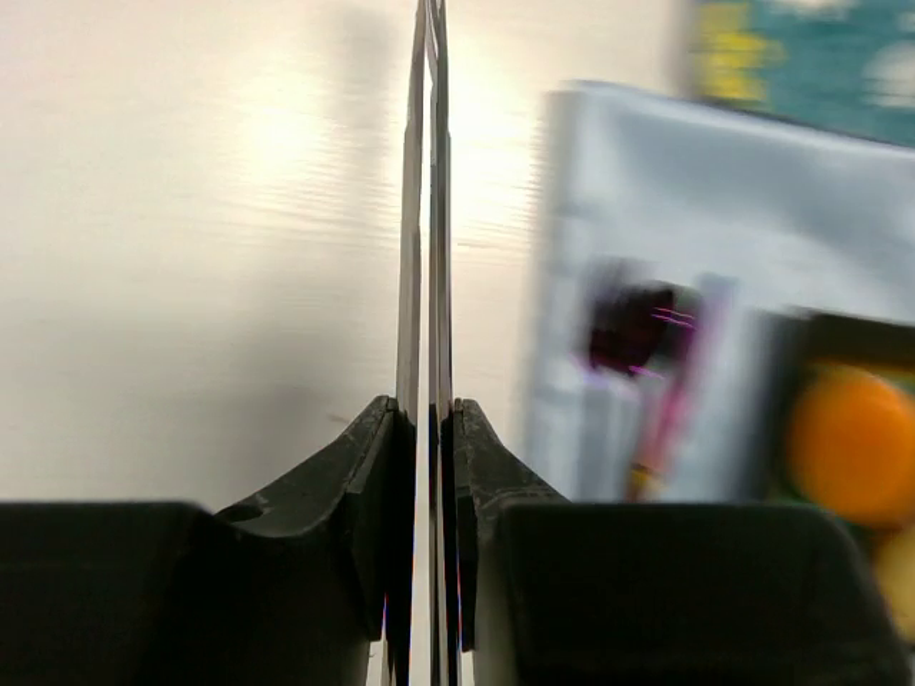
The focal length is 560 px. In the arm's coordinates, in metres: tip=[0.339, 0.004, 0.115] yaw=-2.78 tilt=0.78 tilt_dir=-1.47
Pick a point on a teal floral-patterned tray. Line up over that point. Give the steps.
Teal floral-patterned tray: at (815, 63)
Going straight down, the gripper lands at: (378, 353)
Error right in the picture ≈ 0.217 m
Error up in the picture ≈ 0.138 m
Picture right, in the arm's axes = (cos(yaw), sin(yaw)) = (cos(-2.78), sin(-2.78)) = (-0.935, -0.354)
Picture up, in the arm's axes = (-sin(yaw), cos(yaw)) = (0.354, -0.935)
Move = error right × picture right + error up × picture up = 0.217 × (-0.935, -0.354) + 0.138 × (0.354, -0.935) = (-0.154, -0.206) m
New position = tip + move = (0.339, 0.004) + (-0.154, -0.206) = (0.185, -0.202) m
Length of the move = √((-0.154)² + (-0.206)²) = 0.257 m
Lined up before moving (within 0.02 m)? 0.257 ≥ 0.02, so no
